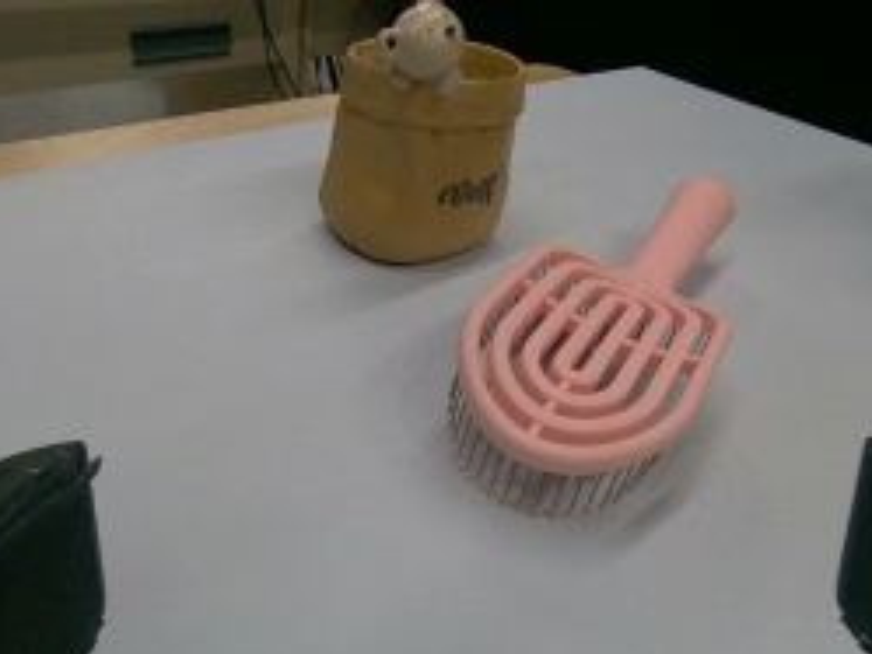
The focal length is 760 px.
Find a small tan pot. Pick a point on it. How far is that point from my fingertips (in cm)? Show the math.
Where the fingertips would meet: at (458, 463), depth ≈ 11.2 cm
Small tan pot: at (411, 194), depth ≈ 30.8 cm
Ahead = object depth - fingertip depth = 30.8 - 11.2 = 19.6 cm
Right of the fingertips ≈ 0.0 cm
Down from the fingertips ≈ -9.8 cm
Distance = √(ahead² + right² + down²) = √(19.6² + 0.0² + (-9.8)²) = 21.9 cm
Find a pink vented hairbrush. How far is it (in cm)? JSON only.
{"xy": [593, 354], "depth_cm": 23.3}
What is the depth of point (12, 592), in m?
0.067
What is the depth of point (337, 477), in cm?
22.3
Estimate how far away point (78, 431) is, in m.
0.226
